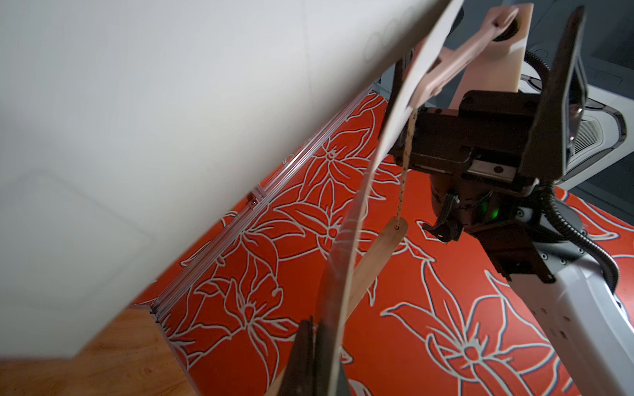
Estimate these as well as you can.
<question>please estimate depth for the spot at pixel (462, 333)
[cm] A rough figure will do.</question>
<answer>Depth: 55 cm.</answer>
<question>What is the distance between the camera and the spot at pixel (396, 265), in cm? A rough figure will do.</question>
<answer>Approximately 63 cm.</answer>
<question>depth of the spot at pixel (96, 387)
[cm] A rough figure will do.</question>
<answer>Roughly 36 cm from the viewpoint.</answer>
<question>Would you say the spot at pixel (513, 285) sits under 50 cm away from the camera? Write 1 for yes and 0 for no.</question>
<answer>1</answer>
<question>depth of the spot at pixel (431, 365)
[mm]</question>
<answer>Maybe 535 mm.</answer>
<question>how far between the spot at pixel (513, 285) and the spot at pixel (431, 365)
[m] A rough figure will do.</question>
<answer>Around 0.38 m, point to point.</answer>
